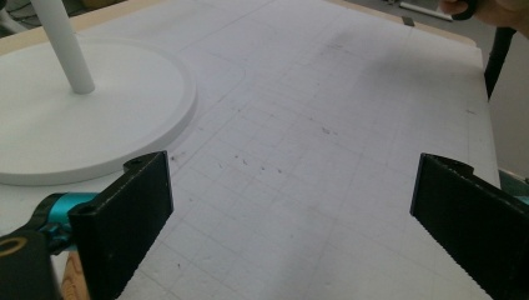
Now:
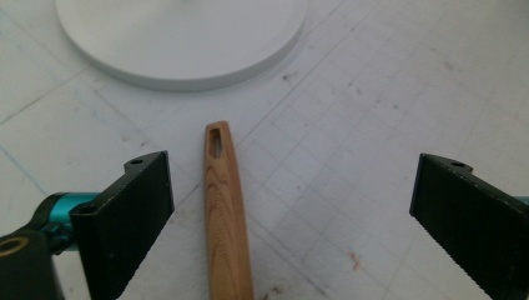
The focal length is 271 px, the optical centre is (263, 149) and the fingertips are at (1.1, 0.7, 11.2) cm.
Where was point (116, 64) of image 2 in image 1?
out of view
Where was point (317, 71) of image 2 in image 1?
[205, 149]
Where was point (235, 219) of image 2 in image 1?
out of view
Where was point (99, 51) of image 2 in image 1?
out of view
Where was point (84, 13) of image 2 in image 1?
out of view
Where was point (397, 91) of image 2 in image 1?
[280, 158]
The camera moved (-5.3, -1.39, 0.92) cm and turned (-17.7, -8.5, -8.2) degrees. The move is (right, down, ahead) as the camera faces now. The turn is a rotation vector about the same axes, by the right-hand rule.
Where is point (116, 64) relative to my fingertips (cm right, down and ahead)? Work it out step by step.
Match in image 1: out of view, so can't triangulate
Depth by eye ≈ 18.5 cm
Right of the camera = (x − centre x) × depth ÷ focal length = (116 − 263) × 18.5 ÷ 271 = -10.0 cm
Down from the camera = (y − centre y) × depth ÷ focal length = (64 − 149) × 18.5 ÷ 271 = -5.8 cm
Offset = (right, down, depth) − fingertips = (-10.0, -5.8, 18.5) − (1.1, 0.7, 11.2) = (-11.1, -6.5, 7.3) cm
Between the fingers? no
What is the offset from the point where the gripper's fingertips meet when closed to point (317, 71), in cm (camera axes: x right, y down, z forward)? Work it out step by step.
Match in image 1: (205, 149)
Lens distortion: small
With the camera's turn undone = (205, 149) rotated by (17.7, 8.5, 8.2) degrees = (251, 58)
Shift in x = 251 − 317 = -66 px
Pixels from centre = 251 − 263 = -12 px
Depth = (focal length × move right − pixels from centre × move ahead) ÷ shift = (271 × (-5.3) − (-12) × 0.92) ÷ (-66) = (-1436.3 − (-11.04)) ÷ (-66) = -1425.26 ÷ (-66) = 21.6 cm
Right of the camera = (x − centre x) × depth ÷ focal length = (317 − 263) × 21.6 ÷ 271 = 4.3 cm
Down from the camera = (y − centre y) × depth ÷ focal length = (71 − 149) × 21.6 ÷ 271 = -6.2 cm
Offset = (right, down, depth) − fingertips = (4.3, -6.2, 21.6) − (1.1, 0.7, 11.2) = (3.2, -6.9, 10.4) cm
Between the fingers? no
